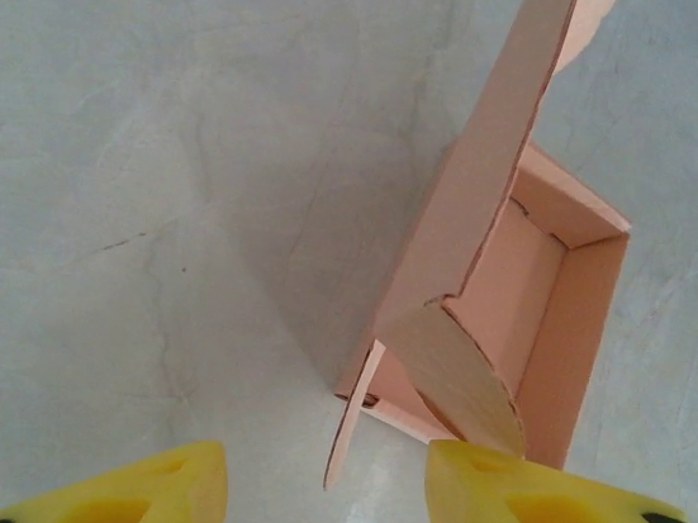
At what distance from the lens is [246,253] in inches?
8.74

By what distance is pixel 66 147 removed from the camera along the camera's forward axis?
0.19 m

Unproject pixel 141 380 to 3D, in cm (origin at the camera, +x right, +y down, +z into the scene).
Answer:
(-8.4, 4.8, 19.5)

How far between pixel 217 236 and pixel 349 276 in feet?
0.22

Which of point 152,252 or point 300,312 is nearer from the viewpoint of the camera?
point 152,252

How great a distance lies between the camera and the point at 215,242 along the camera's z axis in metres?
0.22

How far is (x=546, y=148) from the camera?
0.31 meters

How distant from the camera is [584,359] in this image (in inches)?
10.00

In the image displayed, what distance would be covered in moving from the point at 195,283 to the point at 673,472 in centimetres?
33.0

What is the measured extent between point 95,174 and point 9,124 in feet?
0.12

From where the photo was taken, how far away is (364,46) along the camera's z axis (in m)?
0.27

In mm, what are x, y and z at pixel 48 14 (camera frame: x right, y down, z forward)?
(-122, -101, 198)

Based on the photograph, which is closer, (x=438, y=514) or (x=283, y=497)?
(x=438, y=514)

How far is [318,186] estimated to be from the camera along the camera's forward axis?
0.24 metres

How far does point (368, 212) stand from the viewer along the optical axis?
0.25 meters

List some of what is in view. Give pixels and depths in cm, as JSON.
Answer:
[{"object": "box", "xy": [564, 305], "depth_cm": 28.6}]

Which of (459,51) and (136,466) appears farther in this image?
(459,51)

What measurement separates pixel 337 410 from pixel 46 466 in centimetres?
12.1
